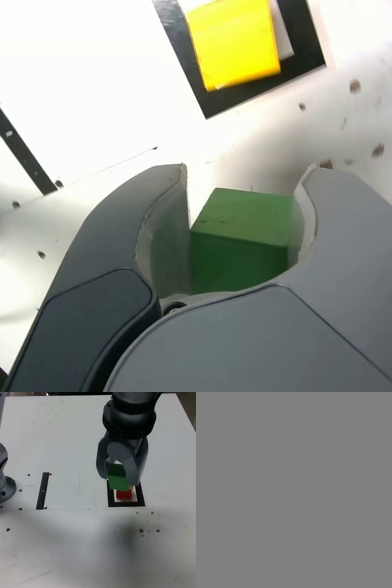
(1) What depth would a depth sensor at the camera report for the yellow cube at 234,41? Roughly is fine.
Solution: 20 centimetres
(2) Is the spot at pixel 21,250 nearer the camera than the spot at pixel 333,135, or is it the reverse?
Solution: the spot at pixel 333,135
(3) The spot at pixel 16,200 and the yellow cube at 234,41: distance? Roughly is fine.
Solution: 27 centimetres
(4) If I'm looking through this camera, how far away is the spot at pixel 133,171? Roughly is fine.
Solution: 30 centimetres
